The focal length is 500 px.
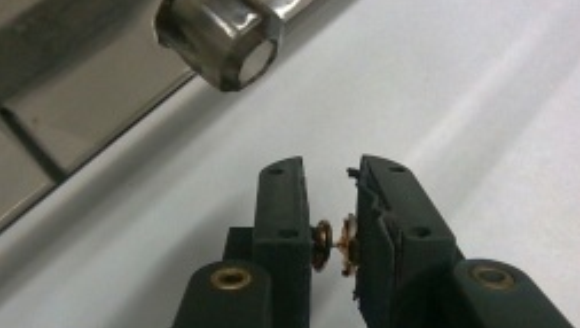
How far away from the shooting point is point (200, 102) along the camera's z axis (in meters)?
0.146

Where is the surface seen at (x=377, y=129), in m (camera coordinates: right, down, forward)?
(0.025, -0.010, 0.145)

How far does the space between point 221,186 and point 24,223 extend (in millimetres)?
52

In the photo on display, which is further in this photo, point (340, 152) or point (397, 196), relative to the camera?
point (340, 152)

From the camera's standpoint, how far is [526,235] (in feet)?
0.434

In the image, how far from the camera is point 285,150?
14.1 centimetres

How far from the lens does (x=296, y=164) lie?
104mm

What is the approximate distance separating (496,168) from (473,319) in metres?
0.088

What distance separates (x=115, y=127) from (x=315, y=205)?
0.246ft

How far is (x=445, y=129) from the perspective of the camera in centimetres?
14.6

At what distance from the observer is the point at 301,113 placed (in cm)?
14.6

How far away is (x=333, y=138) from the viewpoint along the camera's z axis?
0.143m

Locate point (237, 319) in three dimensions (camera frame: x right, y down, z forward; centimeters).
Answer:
(-0.7, 1.9, 6.1)

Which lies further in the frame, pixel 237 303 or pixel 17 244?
pixel 17 244

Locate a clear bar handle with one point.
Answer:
(216, 21)

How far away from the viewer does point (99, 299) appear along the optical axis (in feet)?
0.395

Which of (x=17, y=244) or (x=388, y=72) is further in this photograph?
(x=388, y=72)

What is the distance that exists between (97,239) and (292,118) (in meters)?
0.063
